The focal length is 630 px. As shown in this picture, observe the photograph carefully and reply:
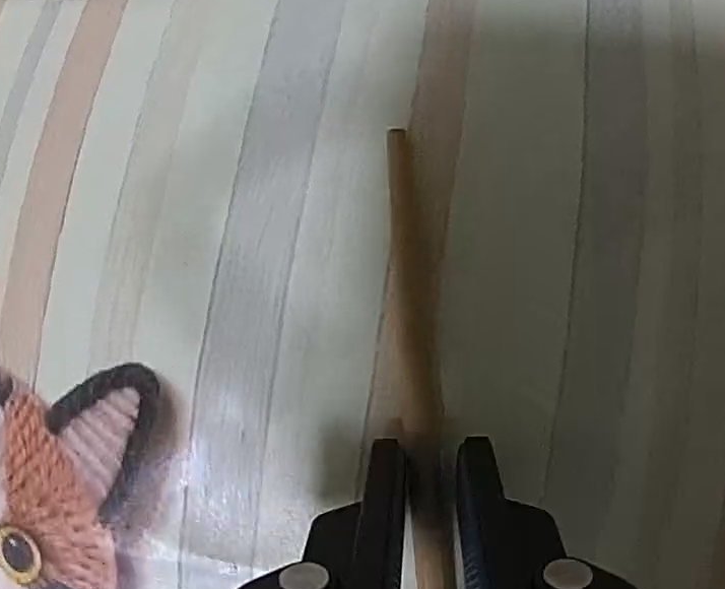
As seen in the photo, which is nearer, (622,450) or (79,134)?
(622,450)

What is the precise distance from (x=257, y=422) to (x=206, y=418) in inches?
0.46

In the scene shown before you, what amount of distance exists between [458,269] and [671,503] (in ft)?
0.237

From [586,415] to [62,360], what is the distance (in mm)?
122

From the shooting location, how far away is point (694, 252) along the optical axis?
12.9 centimetres

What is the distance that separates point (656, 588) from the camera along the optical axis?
11.9cm

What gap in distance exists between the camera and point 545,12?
5.50 inches

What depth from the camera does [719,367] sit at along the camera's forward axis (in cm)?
12.5

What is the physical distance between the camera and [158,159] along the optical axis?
0.466 ft

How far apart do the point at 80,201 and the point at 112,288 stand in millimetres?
25

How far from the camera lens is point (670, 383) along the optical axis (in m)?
0.126

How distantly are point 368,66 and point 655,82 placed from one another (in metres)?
0.071

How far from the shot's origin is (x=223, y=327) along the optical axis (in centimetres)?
13.5

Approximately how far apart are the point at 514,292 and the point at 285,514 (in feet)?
0.227

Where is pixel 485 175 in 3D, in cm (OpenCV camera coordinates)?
(2.7, -2.7, 13.5)

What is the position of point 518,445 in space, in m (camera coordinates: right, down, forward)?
(0.033, 0.032, 0.127)

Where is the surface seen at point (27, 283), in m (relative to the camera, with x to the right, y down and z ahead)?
(-0.085, -0.003, 0.141)

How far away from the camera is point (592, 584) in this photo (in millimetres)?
73

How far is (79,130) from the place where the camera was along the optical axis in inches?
5.72
